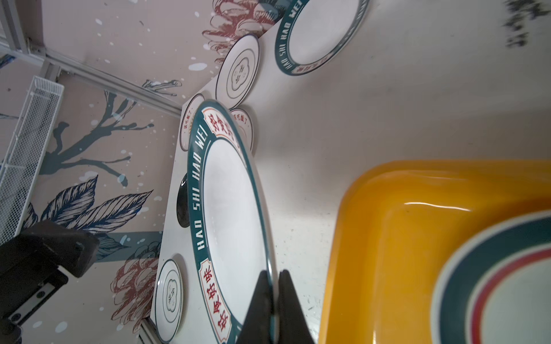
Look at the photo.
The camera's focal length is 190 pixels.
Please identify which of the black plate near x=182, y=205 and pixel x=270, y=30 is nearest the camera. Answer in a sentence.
That would be pixel x=270, y=30.
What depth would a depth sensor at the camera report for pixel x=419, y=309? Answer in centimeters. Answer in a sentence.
The depth is 17.7 cm.
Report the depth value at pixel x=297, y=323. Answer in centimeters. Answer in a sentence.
It's 6.3 cm away.
